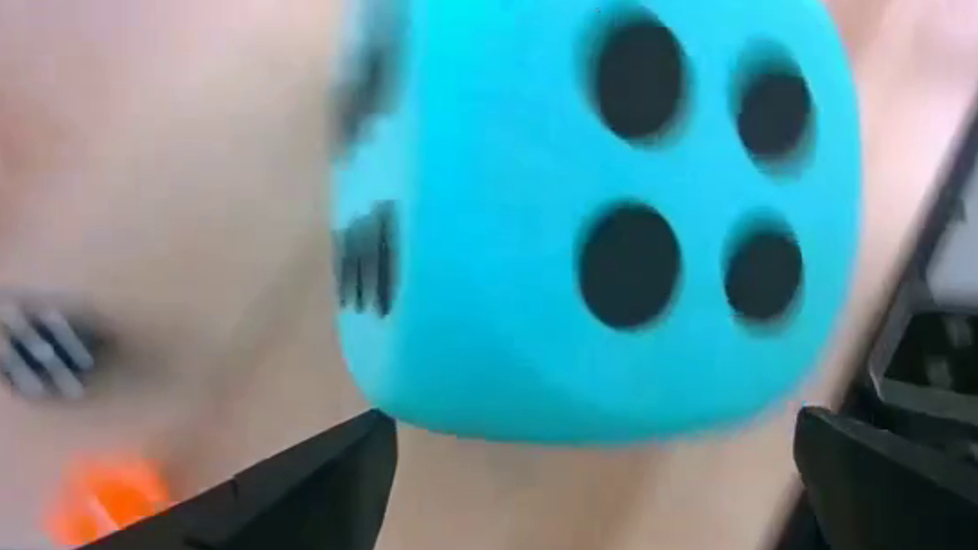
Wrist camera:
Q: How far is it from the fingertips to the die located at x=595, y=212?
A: I'd put it at 2 inches.
